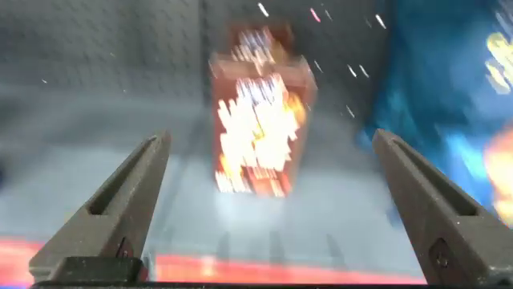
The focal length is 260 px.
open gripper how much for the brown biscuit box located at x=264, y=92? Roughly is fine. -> Around 94 mm
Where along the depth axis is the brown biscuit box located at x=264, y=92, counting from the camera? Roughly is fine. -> Around 240 mm
